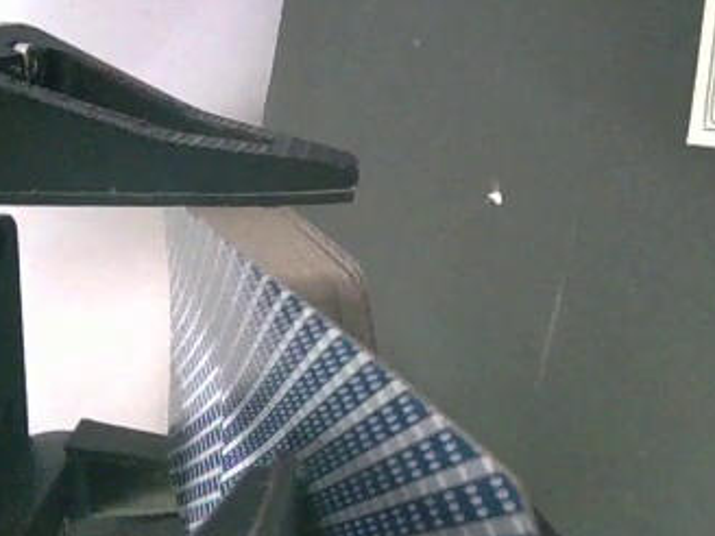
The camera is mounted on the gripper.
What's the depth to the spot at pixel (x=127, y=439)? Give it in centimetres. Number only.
18.8
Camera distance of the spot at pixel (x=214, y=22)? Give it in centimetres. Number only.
57.6
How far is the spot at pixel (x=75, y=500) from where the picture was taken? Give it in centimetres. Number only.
18.1
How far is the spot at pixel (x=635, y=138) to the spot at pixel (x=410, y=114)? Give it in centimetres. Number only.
13.7
